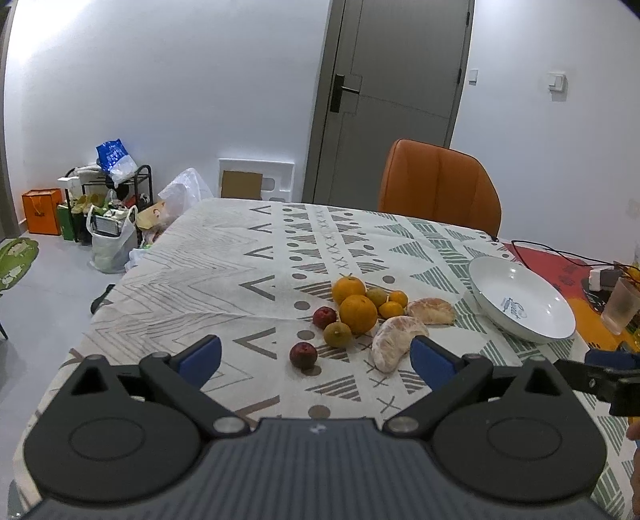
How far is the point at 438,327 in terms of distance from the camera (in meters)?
0.348

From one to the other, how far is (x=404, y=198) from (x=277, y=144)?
3.657ft

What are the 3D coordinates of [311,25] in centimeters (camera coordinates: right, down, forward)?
(-3.7, -138.7, 129.3)

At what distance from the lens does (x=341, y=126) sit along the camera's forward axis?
163.6cm

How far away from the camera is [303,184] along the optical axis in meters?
1.808

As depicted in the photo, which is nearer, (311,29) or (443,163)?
(443,163)

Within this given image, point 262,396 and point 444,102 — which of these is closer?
point 262,396

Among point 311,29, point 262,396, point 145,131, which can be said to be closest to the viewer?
point 262,396

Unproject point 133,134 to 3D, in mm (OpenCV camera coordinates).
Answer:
(-1186, -860, 1512)

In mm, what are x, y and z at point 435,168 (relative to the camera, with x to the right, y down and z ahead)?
(387, -326, 890)

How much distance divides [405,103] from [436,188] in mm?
1007

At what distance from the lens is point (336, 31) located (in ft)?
4.317

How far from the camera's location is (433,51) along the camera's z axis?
1385mm

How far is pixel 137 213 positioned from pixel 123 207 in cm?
11.8

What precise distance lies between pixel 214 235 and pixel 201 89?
4.900 feet

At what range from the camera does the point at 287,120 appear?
1600 mm

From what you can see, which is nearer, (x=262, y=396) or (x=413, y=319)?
(x=262, y=396)

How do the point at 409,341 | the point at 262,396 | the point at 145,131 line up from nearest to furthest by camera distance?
the point at 262,396, the point at 409,341, the point at 145,131

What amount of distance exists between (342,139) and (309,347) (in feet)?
5.421

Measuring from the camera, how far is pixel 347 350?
0.984 ft

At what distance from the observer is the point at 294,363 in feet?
0.879

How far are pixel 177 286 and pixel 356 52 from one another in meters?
1.704

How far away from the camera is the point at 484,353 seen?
12.28 inches
